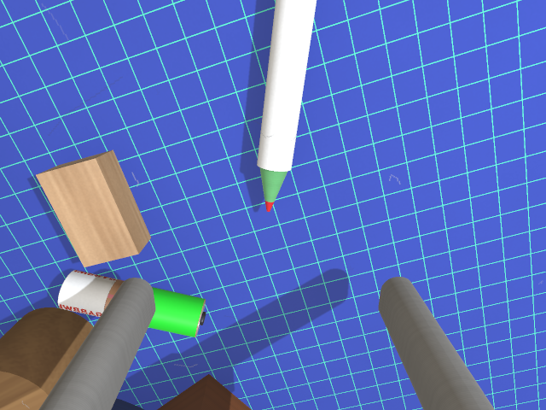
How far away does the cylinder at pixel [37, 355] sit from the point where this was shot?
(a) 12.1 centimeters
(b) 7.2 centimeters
a
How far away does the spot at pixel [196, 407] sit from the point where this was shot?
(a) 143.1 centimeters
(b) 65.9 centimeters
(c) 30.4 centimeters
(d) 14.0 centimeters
d
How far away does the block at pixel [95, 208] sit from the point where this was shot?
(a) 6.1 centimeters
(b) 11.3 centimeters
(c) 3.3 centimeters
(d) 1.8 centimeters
b
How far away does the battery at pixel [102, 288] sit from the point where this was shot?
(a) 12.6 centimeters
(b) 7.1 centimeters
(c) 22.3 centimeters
a
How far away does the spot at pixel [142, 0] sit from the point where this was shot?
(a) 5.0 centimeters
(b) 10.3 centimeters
b
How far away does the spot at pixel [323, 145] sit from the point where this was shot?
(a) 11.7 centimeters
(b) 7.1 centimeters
a
